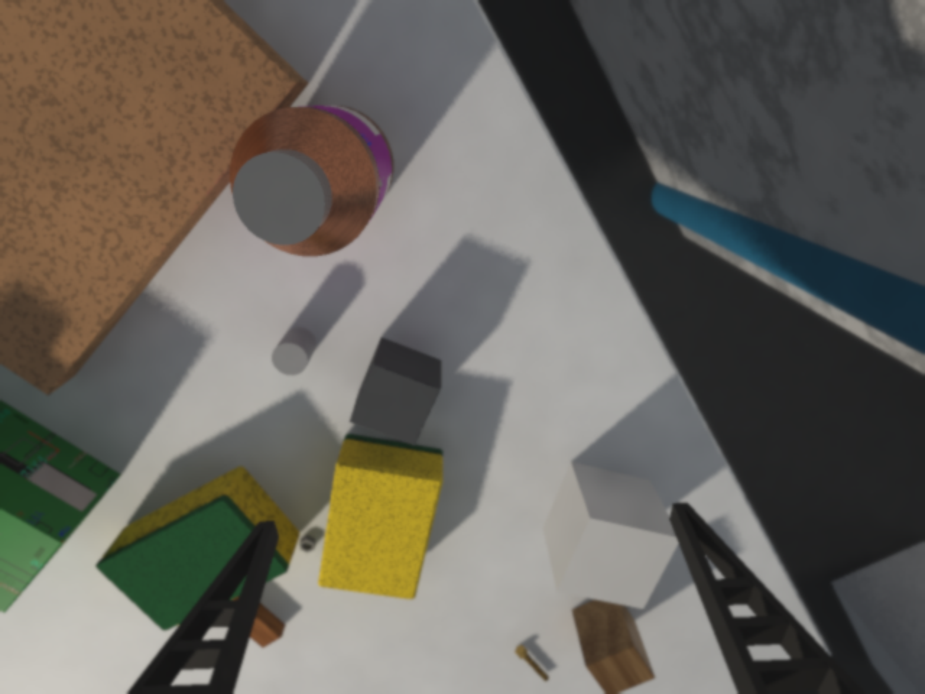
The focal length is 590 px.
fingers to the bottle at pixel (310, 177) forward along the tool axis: 0.116m.
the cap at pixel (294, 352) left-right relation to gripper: Left.
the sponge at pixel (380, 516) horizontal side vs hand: Left.
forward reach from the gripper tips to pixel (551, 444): 0.203m.
